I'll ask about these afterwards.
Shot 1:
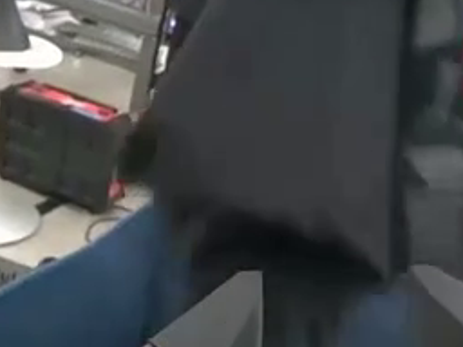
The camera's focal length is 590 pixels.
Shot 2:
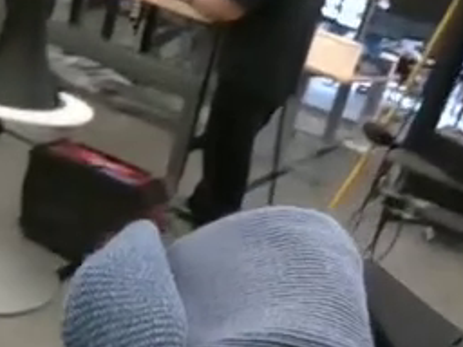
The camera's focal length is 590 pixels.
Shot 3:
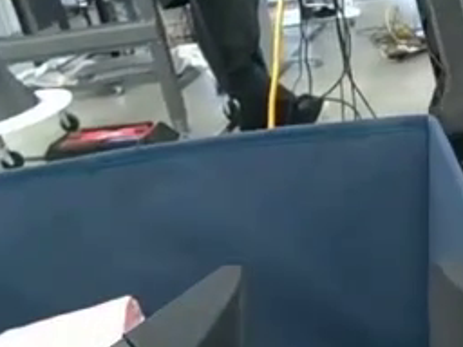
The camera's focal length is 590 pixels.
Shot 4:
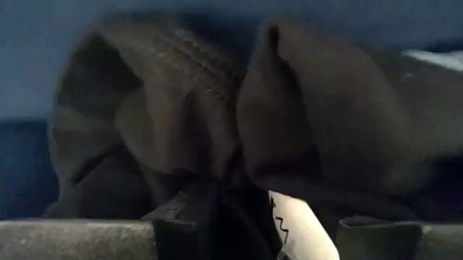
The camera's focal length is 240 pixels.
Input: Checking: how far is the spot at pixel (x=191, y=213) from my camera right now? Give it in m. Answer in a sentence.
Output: The distance from the camera to the spot at pixel (x=191, y=213) is 0.06 metres.
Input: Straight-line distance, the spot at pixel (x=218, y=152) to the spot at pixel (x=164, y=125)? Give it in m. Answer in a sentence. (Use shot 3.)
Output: The estimated distance from the spot at pixel (x=164, y=125) to the spot at pixel (x=218, y=152) is 1.92 metres.
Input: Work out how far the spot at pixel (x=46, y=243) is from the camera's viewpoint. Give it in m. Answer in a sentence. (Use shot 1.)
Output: The z-distance from the camera to the spot at pixel (x=46, y=243) is 2.17 metres.
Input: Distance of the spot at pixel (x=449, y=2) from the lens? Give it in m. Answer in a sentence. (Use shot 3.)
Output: Looking through the camera, the spot at pixel (x=449, y=2) is about 0.59 metres away.
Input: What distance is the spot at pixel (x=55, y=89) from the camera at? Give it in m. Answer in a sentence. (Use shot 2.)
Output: Along the camera's viewing axis, the spot at pixel (x=55, y=89) is 1.85 metres out.
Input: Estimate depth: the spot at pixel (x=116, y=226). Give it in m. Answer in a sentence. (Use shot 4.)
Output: Seen from the camera, the spot at pixel (x=116, y=226) lies at a depth of 0.03 metres.
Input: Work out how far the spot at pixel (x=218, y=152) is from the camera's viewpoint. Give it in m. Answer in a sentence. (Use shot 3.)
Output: Measured from the camera, the spot at pixel (x=218, y=152) is 0.39 metres away.
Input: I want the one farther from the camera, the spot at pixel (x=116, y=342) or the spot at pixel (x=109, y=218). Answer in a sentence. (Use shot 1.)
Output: Between the spot at pixel (x=116, y=342) and the spot at pixel (x=109, y=218), the one lying at greater depth is the spot at pixel (x=109, y=218).
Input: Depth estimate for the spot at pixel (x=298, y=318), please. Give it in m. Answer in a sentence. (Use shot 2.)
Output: The spot at pixel (x=298, y=318) lies at roughly 0.08 metres from the camera.
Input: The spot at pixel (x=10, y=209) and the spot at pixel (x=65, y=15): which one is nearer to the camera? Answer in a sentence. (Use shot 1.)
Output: Checking the spot at pixel (x=10, y=209) against the spot at pixel (x=65, y=15), the one with less depth is the spot at pixel (x=10, y=209).
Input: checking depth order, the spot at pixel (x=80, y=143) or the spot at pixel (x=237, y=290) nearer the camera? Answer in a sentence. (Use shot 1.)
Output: Comparing the spot at pixel (x=80, y=143) and the spot at pixel (x=237, y=290), the smaller distance from the camera belongs to the spot at pixel (x=237, y=290).
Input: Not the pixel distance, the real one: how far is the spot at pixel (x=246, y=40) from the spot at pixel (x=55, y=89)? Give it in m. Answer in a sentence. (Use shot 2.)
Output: The spot at pixel (x=246, y=40) and the spot at pixel (x=55, y=89) sit about 0.84 metres from each other.
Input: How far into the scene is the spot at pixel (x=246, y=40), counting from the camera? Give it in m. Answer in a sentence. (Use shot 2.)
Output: The spot at pixel (x=246, y=40) sits 2.37 metres from the camera.
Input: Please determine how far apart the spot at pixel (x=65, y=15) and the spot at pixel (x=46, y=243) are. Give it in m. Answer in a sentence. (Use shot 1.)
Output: From the spot at pixel (x=65, y=15) to the spot at pixel (x=46, y=243) it is 1.43 metres.
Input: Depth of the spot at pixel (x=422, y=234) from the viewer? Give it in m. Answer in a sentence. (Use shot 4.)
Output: The camera is separated from the spot at pixel (x=422, y=234) by 0.04 metres.
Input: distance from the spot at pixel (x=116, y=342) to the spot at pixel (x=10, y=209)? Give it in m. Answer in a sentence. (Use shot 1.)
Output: The actual distance between the spot at pixel (x=116, y=342) and the spot at pixel (x=10, y=209) is close to 1.98 metres.
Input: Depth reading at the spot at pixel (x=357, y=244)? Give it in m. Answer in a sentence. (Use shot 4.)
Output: Looking through the camera, the spot at pixel (x=357, y=244) is about 0.05 metres away.
